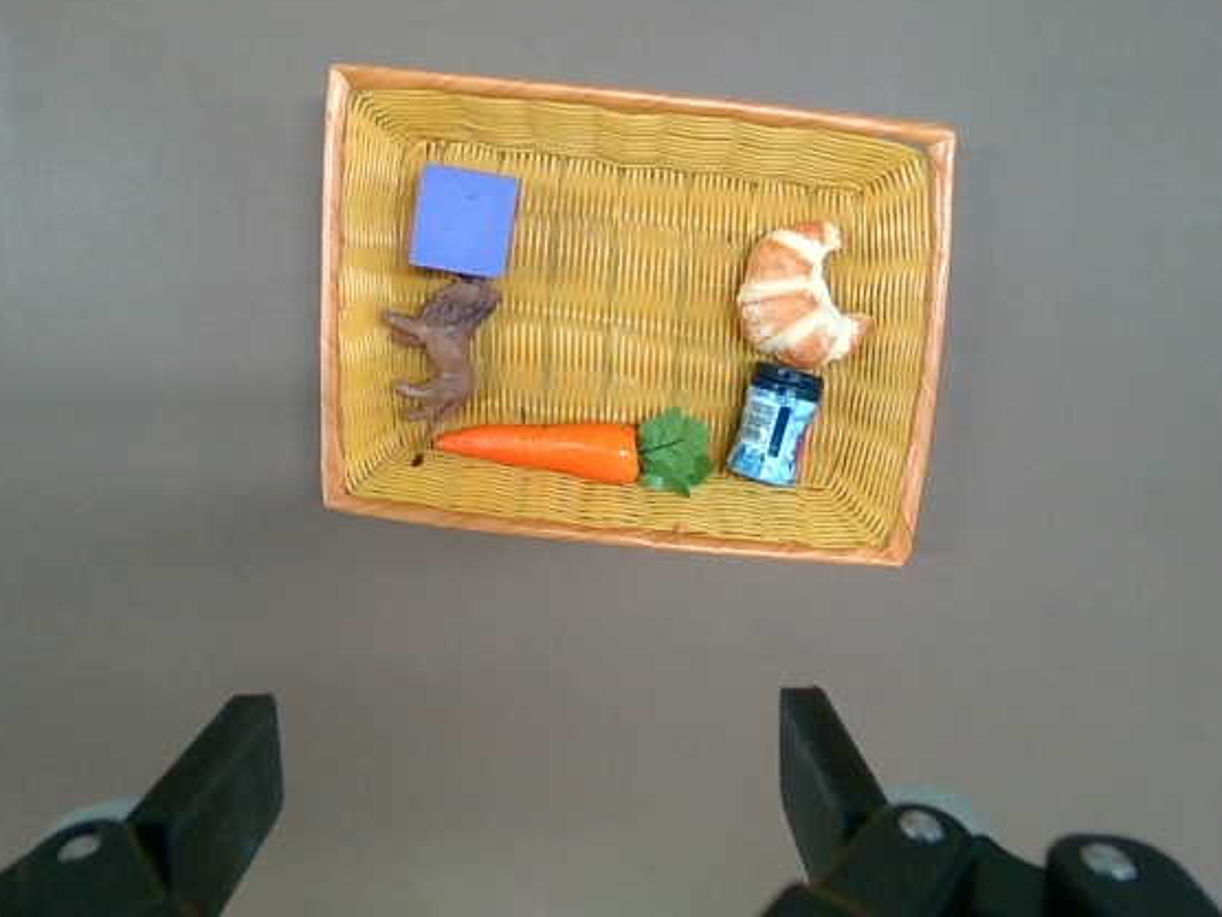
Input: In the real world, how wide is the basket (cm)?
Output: Around 39.2 centimetres across.
